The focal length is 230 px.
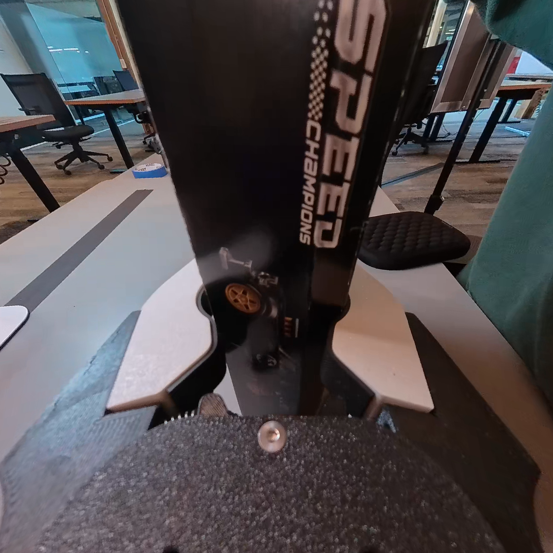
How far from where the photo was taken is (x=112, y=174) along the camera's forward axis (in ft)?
9.720

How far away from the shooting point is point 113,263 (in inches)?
14.72

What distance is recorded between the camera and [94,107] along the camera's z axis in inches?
98.51

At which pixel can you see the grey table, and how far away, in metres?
[90, 254], 0.395 metres

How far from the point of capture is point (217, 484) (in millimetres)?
42

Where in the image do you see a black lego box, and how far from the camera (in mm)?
(239,149), 52 mm

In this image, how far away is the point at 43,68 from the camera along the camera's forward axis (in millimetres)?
4274

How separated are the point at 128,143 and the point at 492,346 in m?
5.390

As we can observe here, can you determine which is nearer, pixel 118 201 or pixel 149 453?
pixel 149 453

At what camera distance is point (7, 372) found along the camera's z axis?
0.239 m

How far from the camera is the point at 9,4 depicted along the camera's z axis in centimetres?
374.1

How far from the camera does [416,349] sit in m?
0.074

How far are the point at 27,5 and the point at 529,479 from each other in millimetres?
7260

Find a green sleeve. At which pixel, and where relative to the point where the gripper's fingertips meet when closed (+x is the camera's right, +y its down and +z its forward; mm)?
[514, 209], offset (246, -59, 95)

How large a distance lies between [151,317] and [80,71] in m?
7.307

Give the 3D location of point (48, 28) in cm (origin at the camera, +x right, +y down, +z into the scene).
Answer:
(-404.5, -438.7, 411.2)

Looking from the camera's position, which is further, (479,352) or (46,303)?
(46,303)

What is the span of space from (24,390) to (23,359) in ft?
0.141

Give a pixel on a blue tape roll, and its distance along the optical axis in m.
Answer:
(149, 171), 0.682 m

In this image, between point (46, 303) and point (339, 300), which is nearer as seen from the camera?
point (339, 300)

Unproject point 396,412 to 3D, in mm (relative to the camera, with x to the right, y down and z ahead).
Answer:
(30, 34, 58)
